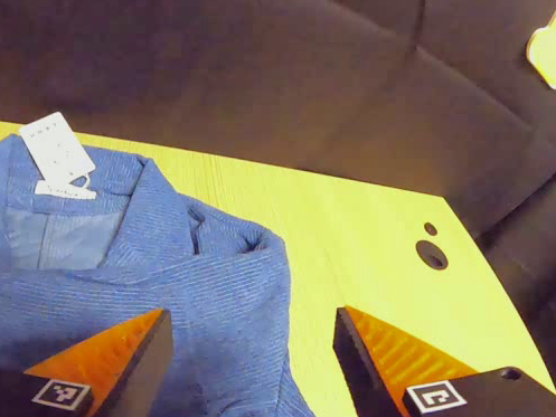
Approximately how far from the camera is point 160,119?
0.360 m

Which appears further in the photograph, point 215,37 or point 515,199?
point 515,199

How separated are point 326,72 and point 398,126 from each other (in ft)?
0.473

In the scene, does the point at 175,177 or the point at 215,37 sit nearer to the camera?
the point at 215,37

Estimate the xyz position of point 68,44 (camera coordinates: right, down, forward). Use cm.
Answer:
(-19.3, -17.4, 25.9)

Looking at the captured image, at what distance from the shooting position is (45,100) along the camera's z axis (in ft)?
0.985

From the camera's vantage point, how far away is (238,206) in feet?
1.257

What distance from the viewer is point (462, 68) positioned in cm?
36.4

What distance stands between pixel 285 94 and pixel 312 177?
149 millimetres

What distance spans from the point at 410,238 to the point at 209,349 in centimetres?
34.2

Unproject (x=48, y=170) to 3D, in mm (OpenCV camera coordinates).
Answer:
(-217, -39, 288)

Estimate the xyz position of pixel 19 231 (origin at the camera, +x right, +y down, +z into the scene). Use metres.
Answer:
(-0.212, 0.025, 0.238)

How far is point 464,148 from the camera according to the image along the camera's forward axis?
49.8 cm

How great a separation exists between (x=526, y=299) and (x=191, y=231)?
773 mm

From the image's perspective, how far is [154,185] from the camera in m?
0.325

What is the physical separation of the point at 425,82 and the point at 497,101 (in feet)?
0.454

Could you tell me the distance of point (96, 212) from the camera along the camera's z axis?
0.298 metres

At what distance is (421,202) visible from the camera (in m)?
0.558

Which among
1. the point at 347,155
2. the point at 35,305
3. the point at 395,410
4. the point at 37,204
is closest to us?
the point at 395,410

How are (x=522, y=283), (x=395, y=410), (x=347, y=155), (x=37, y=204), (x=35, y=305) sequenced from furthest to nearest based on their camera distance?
(x=522, y=283) → (x=347, y=155) → (x=37, y=204) → (x=35, y=305) → (x=395, y=410)

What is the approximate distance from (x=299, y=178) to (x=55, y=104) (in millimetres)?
314

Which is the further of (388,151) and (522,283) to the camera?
(522,283)

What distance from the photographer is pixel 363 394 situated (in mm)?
102
